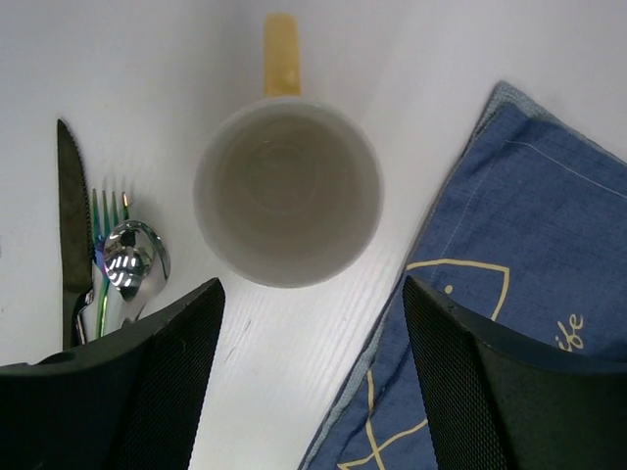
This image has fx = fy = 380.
closer to camera: the point at [596, 304] or the point at [107, 231]? Reply in plain English.
It looks like the point at [107, 231] is nearer.

closer to camera: the point at [195, 42] or the point at [565, 332]? Reply in plain English.
It looks like the point at [195, 42] is nearer.

closer to camera: the point at [373, 262] or the point at [355, 18]? Reply in plain English.
It looks like the point at [355, 18] is nearer.

Judge whether the point at [22, 51] lies more than 4 in away from the camera. Write 1 for yes and 0 for no.
1

what's the real distance the point at [596, 304] to the point at [373, 262]
Reply in plain English.
roughly 7.7 in

